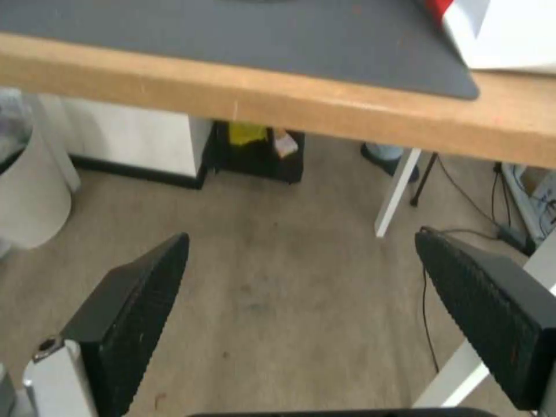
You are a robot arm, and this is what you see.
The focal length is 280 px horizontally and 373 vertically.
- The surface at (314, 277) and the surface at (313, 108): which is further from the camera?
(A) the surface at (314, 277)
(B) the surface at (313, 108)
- A
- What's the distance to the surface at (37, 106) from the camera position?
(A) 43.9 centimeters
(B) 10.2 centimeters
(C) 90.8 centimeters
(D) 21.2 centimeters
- C
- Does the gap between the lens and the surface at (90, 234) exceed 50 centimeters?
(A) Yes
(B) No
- A
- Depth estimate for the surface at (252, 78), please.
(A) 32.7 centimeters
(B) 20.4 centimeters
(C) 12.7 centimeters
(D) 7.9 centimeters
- B
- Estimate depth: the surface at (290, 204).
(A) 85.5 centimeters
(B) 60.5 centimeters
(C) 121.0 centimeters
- C
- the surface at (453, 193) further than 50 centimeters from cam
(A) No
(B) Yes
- B
